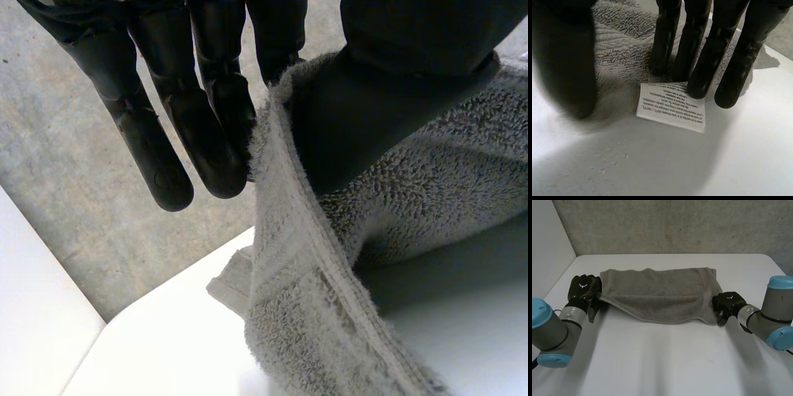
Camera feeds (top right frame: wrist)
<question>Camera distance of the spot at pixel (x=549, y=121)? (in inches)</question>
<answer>I'd estimate 4.0 in.</answer>
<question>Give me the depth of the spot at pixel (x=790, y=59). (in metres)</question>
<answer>Estimated at 0.495 m.</answer>
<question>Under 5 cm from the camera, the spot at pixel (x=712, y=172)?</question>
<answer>No.</answer>
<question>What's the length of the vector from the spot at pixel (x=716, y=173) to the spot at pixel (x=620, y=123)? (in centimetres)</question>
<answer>~6.7 cm</answer>
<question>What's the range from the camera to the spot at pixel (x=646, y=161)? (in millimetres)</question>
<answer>Its depth is about 104 mm.</answer>
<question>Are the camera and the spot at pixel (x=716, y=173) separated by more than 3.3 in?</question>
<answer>Yes.</answer>
